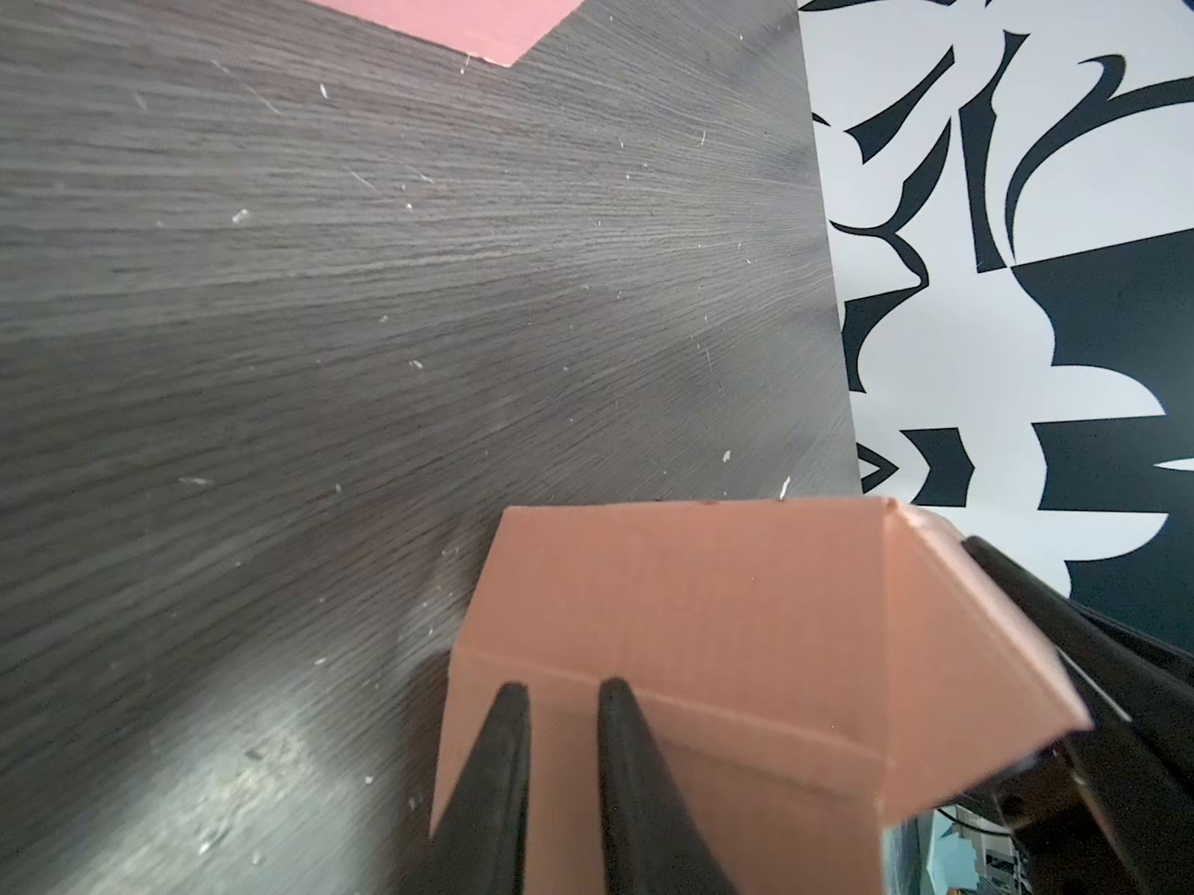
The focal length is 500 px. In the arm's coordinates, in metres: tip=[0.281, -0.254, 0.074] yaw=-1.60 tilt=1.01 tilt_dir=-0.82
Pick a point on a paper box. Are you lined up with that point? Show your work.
Paper box: pixel (843, 679)
Spot straight below the gripper: (556, 716)
Error right in the picture ≈ 0.018 m
Error up in the picture ≈ 0.011 m
Picture right, in the arm's axes = (cos(yaw), sin(yaw)) = (cos(-1.60), sin(-1.60)) = (-0.029, -1.000)
Picture up, in the arm's axes = (-sin(yaw), cos(yaw)) = (1.000, -0.029)
Move = error right * picture right + error up * picture up = 0.018 * (-0.029, -1.000) + 0.011 * (1.000, -0.029) = (0.010, -0.018) m
New position = tip + move = (0.281, -0.254) + (0.010, -0.018) = (0.291, -0.272) m
Length of the move = sqrt(0.010^2 + (-0.018)^2) = 0.021 m
Lined up (within 0.02 m)? 0.021 >= 0.02, so no
